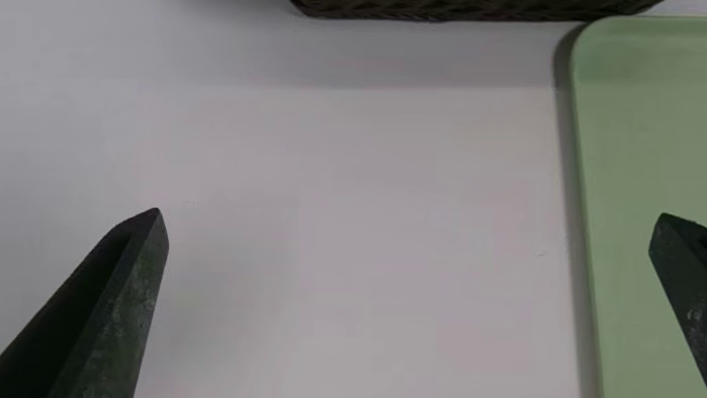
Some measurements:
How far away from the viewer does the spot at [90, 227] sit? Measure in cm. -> 37.6
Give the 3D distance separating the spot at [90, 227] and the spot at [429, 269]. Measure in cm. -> 19.5
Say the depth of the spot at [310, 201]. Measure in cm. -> 38.1
